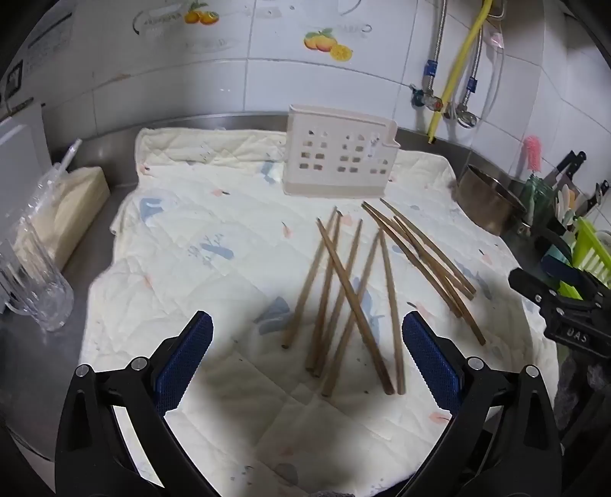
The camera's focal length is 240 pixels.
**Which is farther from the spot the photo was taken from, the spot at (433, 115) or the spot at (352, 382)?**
The spot at (433, 115) is more distant.

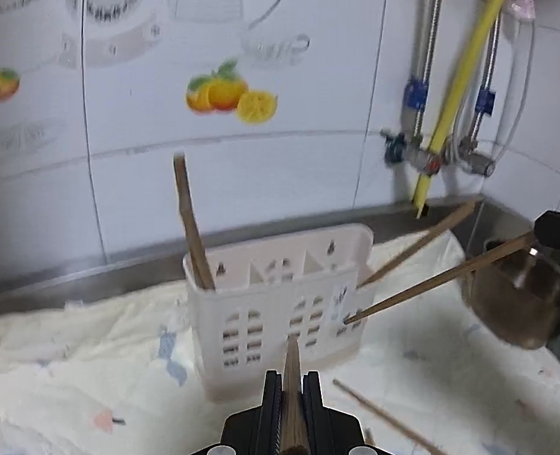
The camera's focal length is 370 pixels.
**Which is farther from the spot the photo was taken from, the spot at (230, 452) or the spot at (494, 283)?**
The spot at (494, 283) is more distant.

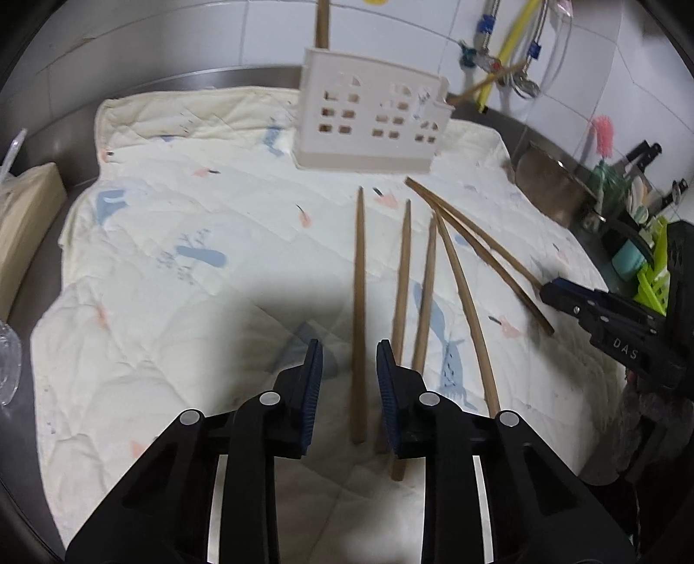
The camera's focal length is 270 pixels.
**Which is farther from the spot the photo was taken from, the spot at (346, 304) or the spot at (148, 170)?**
The spot at (148, 170) is more distant.

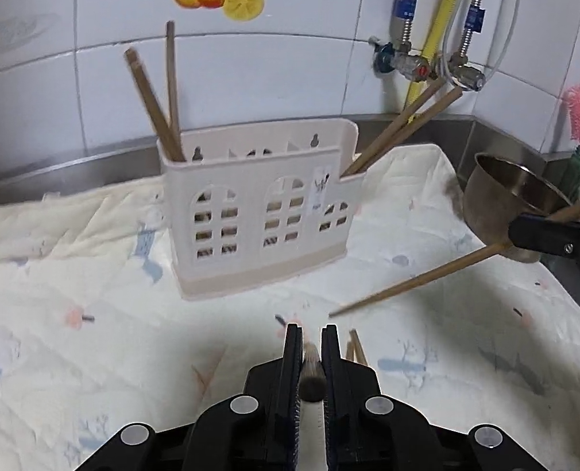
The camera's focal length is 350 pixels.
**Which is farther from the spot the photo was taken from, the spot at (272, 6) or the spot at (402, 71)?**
The spot at (402, 71) is more distant.

